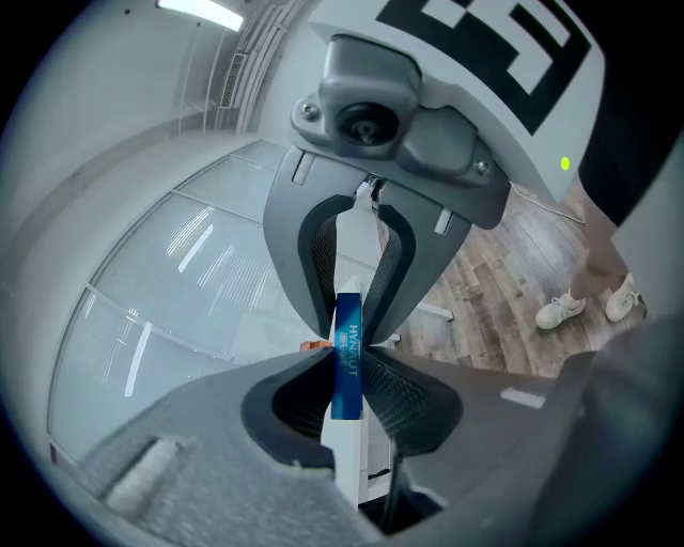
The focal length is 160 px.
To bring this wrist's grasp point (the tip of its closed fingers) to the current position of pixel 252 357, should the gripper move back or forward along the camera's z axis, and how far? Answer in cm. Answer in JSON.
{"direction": "forward", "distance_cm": 67.5}

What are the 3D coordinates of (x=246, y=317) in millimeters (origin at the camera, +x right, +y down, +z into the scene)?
(-606, 290, 892)

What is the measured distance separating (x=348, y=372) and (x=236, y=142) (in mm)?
3400

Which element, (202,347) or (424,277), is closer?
(424,277)

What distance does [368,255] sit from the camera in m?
1.913

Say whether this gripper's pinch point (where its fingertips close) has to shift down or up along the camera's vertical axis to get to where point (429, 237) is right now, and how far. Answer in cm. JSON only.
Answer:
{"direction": "up", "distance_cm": 6.7}

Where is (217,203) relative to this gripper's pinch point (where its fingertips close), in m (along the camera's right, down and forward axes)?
(-1.201, -0.697, 1.113)

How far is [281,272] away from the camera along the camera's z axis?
0.095 meters

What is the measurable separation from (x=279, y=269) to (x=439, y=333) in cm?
120.9

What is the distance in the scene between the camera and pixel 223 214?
120.4 cm

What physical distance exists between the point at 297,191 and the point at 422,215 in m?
0.060

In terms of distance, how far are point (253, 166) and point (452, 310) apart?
2.756 m

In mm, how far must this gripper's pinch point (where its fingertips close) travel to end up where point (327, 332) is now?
22

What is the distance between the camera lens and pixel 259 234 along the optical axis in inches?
50.68

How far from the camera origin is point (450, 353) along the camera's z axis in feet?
2.788

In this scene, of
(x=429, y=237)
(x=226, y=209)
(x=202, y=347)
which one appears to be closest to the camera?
(x=429, y=237)

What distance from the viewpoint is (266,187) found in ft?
5.540

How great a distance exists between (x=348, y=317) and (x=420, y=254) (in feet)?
0.208

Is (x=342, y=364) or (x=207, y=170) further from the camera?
(x=207, y=170)

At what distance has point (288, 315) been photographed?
40.84 inches

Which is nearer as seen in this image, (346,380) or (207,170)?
(346,380)

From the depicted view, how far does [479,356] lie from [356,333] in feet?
3.453

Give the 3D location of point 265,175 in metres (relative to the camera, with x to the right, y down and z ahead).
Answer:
(-1.027, -1.260, 1.808)

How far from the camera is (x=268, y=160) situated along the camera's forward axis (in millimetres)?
2066

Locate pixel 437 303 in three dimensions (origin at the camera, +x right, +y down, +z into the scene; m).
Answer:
(0.694, 0.241, 1.080)

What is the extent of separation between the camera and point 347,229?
204.4 cm

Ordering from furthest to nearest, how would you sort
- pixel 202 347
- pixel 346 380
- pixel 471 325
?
pixel 471 325
pixel 202 347
pixel 346 380
